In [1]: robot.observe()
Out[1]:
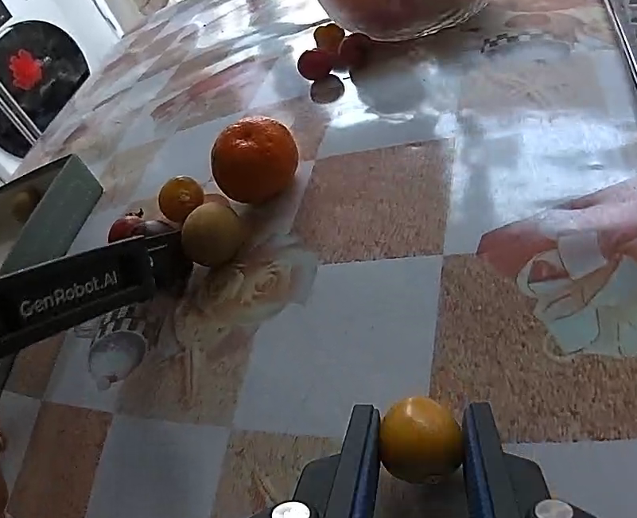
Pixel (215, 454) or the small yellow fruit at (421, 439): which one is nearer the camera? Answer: The small yellow fruit at (421, 439)
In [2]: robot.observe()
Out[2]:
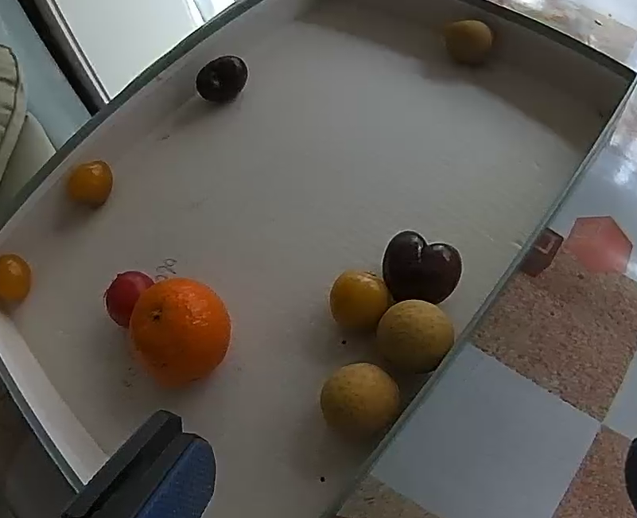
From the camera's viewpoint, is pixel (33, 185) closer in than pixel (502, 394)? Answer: No
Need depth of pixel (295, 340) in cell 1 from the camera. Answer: 165 mm
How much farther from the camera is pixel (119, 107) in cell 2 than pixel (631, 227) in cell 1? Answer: 104 mm
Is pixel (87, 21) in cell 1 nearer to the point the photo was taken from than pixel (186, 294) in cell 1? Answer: No
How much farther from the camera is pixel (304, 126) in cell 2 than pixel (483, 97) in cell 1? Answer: 35 mm
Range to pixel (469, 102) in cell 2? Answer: 232 mm
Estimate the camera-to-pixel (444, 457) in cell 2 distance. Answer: 159 mm
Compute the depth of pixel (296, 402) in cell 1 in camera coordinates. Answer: 150 mm
